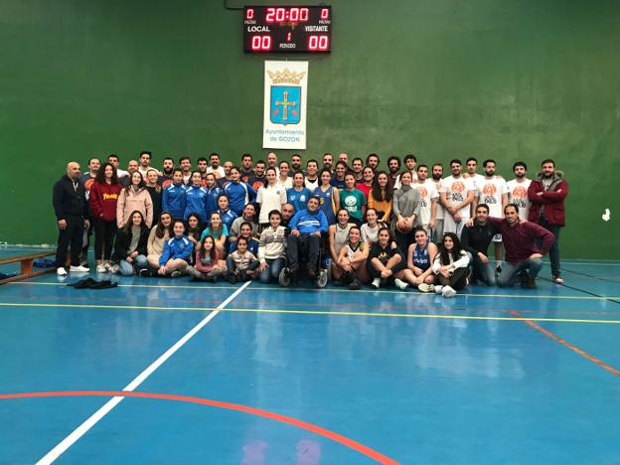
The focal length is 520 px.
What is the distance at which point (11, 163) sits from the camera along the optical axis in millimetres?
11297

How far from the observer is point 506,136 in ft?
35.3

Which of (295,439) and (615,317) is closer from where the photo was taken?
(295,439)

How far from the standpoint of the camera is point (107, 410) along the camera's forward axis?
2.93 metres

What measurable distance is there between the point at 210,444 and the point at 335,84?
370 inches

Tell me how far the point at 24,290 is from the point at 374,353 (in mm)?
4667

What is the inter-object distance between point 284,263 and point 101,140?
620 cm

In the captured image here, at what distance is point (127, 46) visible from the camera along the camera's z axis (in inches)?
440

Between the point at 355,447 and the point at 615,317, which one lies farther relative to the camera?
the point at 615,317

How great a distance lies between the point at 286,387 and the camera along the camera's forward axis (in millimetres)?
3355

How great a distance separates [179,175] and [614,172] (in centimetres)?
875

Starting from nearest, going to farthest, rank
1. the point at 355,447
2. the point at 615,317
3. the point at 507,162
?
the point at 355,447 < the point at 615,317 < the point at 507,162

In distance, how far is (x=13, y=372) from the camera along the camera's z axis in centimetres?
354

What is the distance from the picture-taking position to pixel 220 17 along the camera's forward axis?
11.0m

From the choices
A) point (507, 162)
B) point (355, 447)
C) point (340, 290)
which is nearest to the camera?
point (355, 447)

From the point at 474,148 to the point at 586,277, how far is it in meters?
3.57

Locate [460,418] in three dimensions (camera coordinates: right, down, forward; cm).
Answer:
(85, 105, 293)

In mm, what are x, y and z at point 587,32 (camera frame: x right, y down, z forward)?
(5711, -4117, 10688)

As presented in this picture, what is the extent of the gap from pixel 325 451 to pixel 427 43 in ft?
32.8

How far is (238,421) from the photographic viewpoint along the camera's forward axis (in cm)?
283

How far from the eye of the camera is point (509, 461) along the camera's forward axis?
8.13 feet

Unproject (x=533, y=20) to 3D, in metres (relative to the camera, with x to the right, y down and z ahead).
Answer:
(4.59, -4.37, 10.70)

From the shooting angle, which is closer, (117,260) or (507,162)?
(117,260)
